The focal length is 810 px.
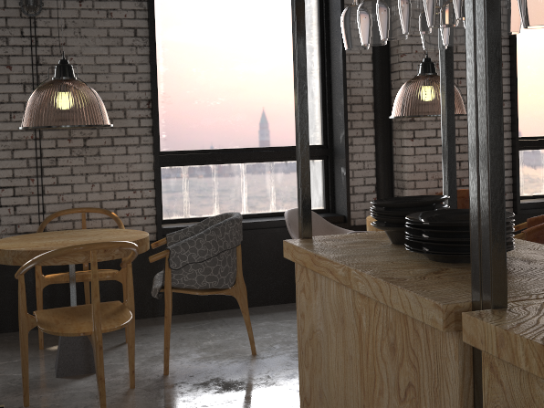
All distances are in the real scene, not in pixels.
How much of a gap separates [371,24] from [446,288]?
0.93 m

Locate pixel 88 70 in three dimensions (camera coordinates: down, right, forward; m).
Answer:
(-1.00, -1.38, 6.09)

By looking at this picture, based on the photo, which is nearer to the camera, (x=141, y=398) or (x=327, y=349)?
(x=327, y=349)

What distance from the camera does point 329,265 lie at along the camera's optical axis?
7.84 feet

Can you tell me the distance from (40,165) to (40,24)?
41.1 inches

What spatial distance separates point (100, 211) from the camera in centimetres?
596

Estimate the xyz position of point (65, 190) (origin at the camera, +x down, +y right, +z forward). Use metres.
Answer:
(-0.11, -1.55, 6.12)

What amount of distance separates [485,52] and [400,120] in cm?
500

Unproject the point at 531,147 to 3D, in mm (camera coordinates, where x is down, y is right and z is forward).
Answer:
(-533, 2449, 7539)

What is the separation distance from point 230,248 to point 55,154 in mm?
1891

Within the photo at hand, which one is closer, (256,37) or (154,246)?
(154,246)

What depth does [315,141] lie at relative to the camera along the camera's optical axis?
6965 mm

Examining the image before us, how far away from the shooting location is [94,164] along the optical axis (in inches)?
243

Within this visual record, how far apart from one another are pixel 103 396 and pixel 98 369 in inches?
5.3

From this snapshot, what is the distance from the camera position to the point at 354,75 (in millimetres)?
6703

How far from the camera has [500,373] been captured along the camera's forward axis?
5.24 ft

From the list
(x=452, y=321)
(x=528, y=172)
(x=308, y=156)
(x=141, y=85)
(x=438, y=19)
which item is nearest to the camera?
(x=452, y=321)

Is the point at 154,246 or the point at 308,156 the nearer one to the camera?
the point at 308,156

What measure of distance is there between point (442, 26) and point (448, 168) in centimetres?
96

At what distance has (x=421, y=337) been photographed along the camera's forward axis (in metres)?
1.92

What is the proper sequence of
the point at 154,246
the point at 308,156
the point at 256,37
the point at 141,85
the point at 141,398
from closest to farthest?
the point at 308,156, the point at 141,398, the point at 154,246, the point at 141,85, the point at 256,37

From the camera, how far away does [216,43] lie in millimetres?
6650

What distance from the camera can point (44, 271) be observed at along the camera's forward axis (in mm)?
6084
